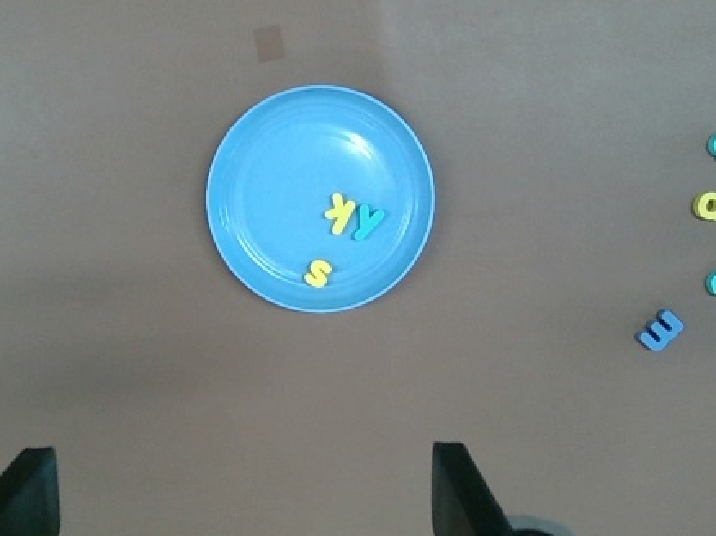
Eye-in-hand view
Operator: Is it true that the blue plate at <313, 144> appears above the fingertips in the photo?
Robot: Yes.
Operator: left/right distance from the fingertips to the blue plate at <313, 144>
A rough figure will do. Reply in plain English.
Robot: The left/right gap between the gripper fingers and the blue plate at <313, 144> measures 3cm to the right.
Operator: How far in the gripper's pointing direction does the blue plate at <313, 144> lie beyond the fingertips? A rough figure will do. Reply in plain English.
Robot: The forward distance from the fingertips along the tool axis to the blue plate at <313, 144> is 41cm.
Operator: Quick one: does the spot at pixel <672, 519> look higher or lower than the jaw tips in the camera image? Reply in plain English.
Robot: In the camera image, the spot at pixel <672, 519> appears lower than the jaw tips.
